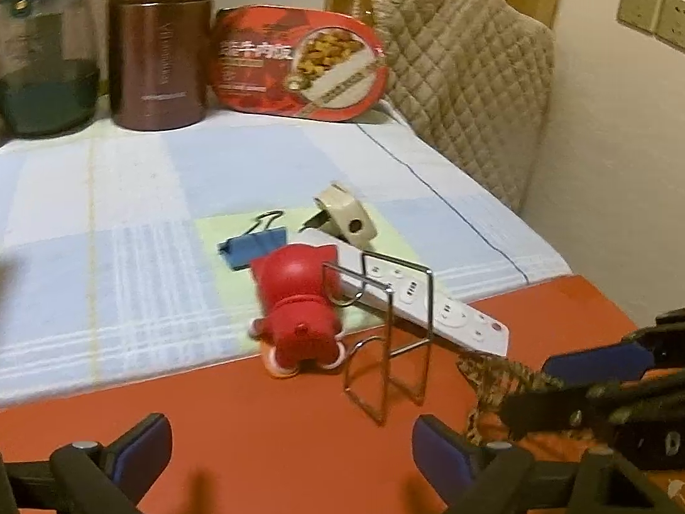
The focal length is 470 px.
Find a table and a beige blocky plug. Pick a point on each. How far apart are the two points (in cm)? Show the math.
Table: pixel (275, 443), depth ≈ 20.8 cm
Beige blocky plug: pixel (346, 216), depth ≈ 29.2 cm
Difference across the image ≈ 12.6 cm
Depth difference = 29.2 - 20.8 = 8.4 cm
Total distance = sqrt(difference across the image^2 + depth difference^2) = sqrt(12.6^2 + 8.4^2) = 15.1 cm
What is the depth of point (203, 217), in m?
0.338
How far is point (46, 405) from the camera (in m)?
0.204
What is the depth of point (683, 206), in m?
0.573
